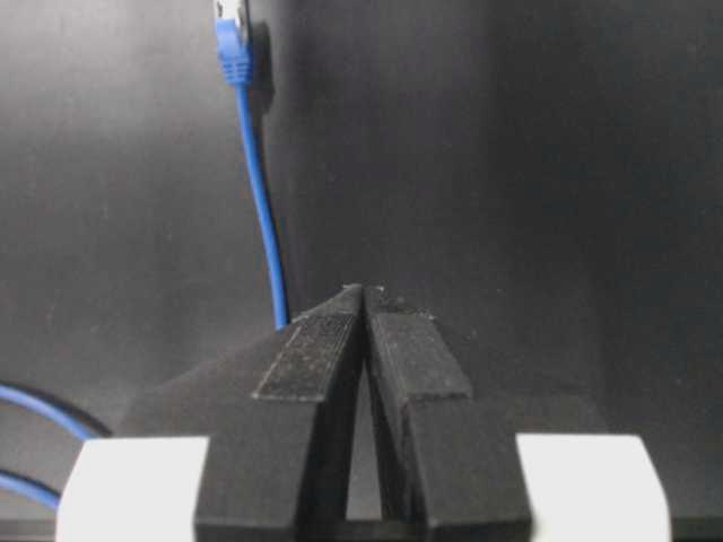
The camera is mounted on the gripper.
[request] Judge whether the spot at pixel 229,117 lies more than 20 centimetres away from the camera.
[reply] Yes
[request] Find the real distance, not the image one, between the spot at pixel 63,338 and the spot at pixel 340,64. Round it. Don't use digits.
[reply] Fifteen centimetres
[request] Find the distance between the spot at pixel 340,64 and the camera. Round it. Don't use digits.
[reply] Twenty-eight centimetres
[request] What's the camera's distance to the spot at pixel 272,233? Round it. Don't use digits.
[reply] Twenty-eight centimetres
